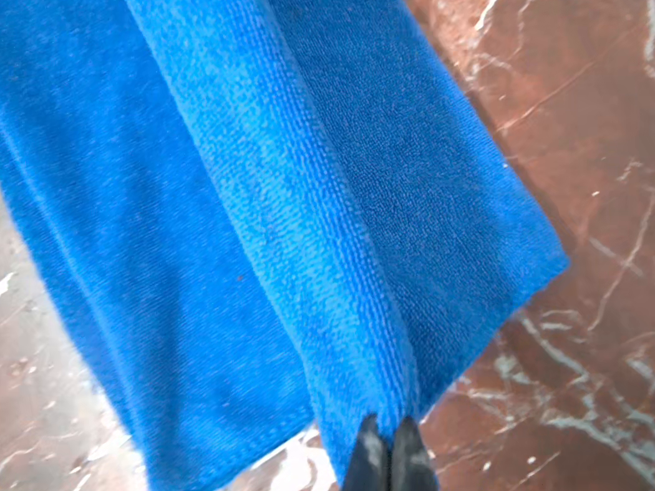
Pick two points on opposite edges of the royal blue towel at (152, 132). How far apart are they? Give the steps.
Actual span ≈ 18.1 cm
Opposite edges: (9, 205), (403, 5)
Apparent span = √((403 − 9)² + (205 − 5)²) = 442 px
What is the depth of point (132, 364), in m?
0.160
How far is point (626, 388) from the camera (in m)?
0.179
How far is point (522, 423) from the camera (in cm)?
17.5
